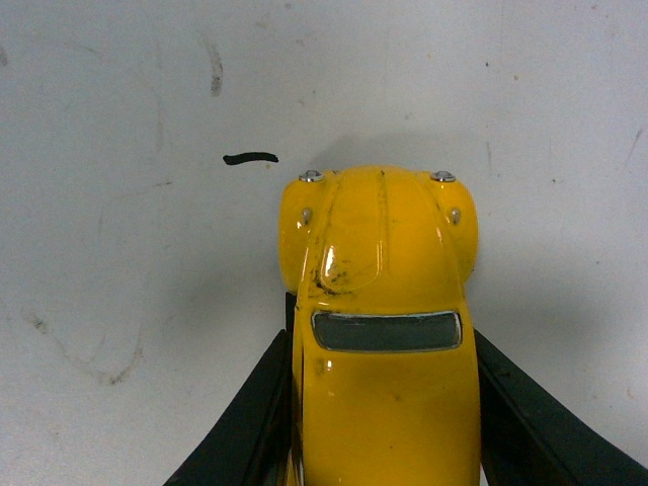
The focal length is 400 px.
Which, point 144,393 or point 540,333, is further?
point 540,333

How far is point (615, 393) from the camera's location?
128 mm

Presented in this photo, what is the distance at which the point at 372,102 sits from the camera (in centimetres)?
11.7

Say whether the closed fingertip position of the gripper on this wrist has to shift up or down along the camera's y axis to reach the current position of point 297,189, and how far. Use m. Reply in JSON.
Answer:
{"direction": "up", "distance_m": 0.035}

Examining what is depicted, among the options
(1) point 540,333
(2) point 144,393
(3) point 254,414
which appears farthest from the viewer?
(1) point 540,333

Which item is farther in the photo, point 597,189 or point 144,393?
point 597,189

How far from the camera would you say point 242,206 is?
0.354 ft

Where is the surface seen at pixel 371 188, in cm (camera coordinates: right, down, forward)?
(1.0, -1.3, 8.7)

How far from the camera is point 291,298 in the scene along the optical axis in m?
0.10

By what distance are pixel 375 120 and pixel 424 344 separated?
68mm

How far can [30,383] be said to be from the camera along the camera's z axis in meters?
0.10

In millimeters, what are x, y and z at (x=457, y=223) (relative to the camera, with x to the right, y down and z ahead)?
(30, -6, 91)

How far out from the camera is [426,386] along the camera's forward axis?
0.243 feet

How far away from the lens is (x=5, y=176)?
0.10m

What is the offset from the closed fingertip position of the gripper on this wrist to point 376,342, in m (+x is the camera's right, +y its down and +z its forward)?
(0.002, -0.004, -0.023)

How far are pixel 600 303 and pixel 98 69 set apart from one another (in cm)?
16.3

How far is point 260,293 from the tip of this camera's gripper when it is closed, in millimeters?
28

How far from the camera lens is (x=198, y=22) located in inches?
4.36

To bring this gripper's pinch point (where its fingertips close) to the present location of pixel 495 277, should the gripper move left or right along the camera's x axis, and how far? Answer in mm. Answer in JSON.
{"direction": "right", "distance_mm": 44}

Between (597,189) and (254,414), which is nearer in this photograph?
(254,414)

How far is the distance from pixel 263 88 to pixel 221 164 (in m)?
0.03

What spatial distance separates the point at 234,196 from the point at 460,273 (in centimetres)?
6.0

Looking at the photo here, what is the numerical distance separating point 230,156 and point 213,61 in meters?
0.03

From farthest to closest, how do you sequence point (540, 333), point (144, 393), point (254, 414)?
point (540, 333) → point (144, 393) → point (254, 414)

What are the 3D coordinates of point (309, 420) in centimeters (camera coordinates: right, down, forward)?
(-0.3, 3.1, 7.3)

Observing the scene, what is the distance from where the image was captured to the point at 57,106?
10.4cm

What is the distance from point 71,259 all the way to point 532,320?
13.2cm
